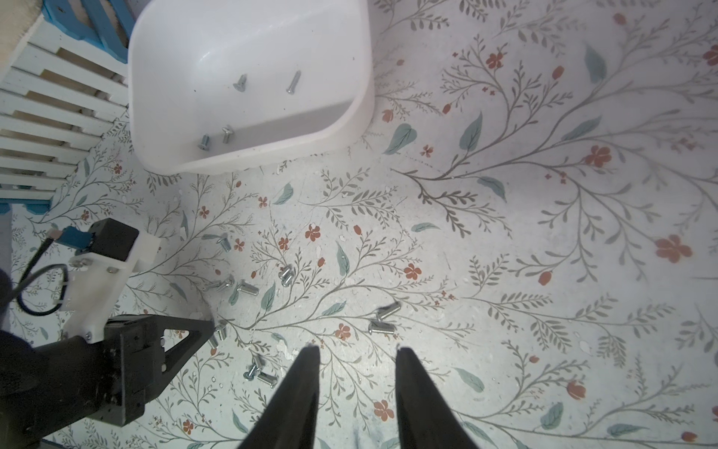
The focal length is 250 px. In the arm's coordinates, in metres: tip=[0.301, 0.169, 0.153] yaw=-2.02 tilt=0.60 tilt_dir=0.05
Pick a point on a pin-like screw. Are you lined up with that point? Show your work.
Pin-like screw: at (240, 85)
Where the gripper would land, going straight down: (406, 288)
Error right in the image ≈ -0.182 m
Error up in the image ≈ 0.203 m
Image right, in the arm's axes = (cos(yaw), sin(yaw)) = (cos(-2.02), sin(-2.02)) = (-0.434, -0.901)
Image up, in the arm's axes = (-sin(yaw), cos(yaw)) = (0.901, -0.434)
Move = error right × image right + error up × image up = -0.182 × (-0.434, -0.901) + 0.203 × (0.901, -0.434) = (0.262, 0.076) m
Target = tip + move = (0.301, 0.169) + (0.262, 0.076) = (0.563, 0.245) m
Length of the move = √(0.262² + 0.076²) = 0.273 m
Lined up (within 0.02 m)? 0.273 ≥ 0.02, so no
